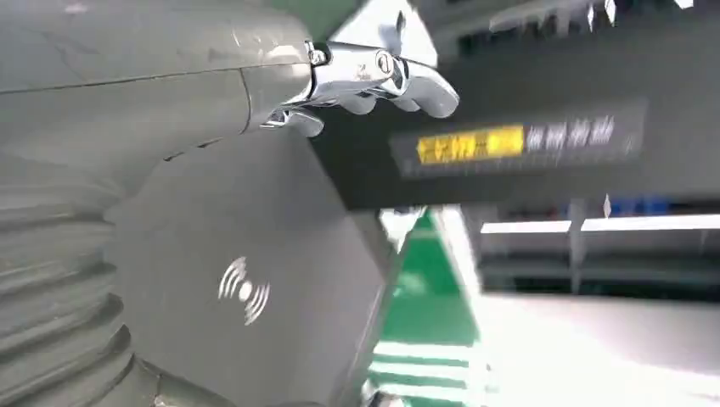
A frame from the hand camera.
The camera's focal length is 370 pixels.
1. How far from the camera would you say point (687, 192) is? Report lengths in cm.
It's roughly 26.6cm from the lens.
2. I need the actual distance from point (199, 230) to point (703, 171), not the on-screen one. Report lengths in cm.
It comes to 35.2cm.
3. Looking at this photo, what's the depth of point (453, 61)? Report lengths in cm.
It's roughly 26.0cm from the lens.
4. Find the depth of point (199, 230). Report lengths in cm.
The depth is 24.3cm.
5. Can you tell how far point (180, 226) is from the camera? Report lengths in cm.
I'd say 22.9cm.
6. Tell me how far into the scene point (703, 171) sits, measured from the camera. Report lengths in cm.
That's 25.3cm.
